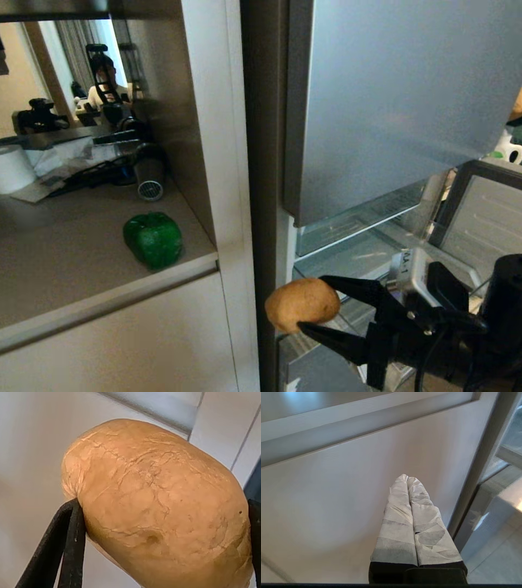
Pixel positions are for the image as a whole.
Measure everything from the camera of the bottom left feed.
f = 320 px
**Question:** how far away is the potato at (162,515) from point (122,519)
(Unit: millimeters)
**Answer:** 13 mm

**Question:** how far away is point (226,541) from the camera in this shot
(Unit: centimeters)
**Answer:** 10.2 cm

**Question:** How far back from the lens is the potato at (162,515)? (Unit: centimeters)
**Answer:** 10.0 cm

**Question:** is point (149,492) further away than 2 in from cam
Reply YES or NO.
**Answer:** YES

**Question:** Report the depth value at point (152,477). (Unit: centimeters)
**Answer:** 10.6 cm

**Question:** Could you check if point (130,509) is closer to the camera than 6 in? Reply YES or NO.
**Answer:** YES

